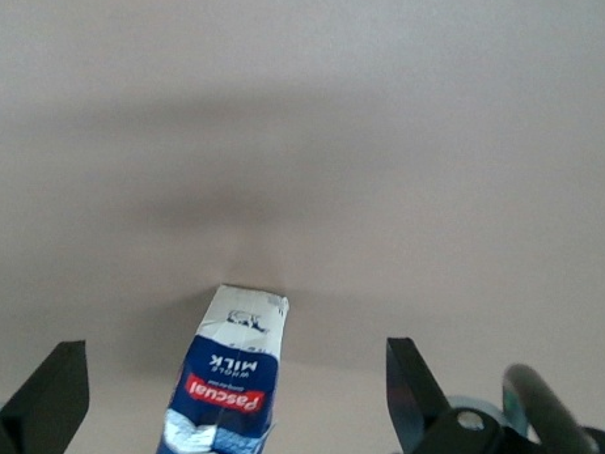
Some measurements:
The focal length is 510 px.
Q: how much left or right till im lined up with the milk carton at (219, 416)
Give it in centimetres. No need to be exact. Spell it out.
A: Two centimetres to the left.
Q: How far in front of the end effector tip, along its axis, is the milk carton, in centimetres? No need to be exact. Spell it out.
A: Fourteen centimetres.
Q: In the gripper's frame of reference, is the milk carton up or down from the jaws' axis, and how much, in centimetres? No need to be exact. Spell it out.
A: Twelve centimetres down.
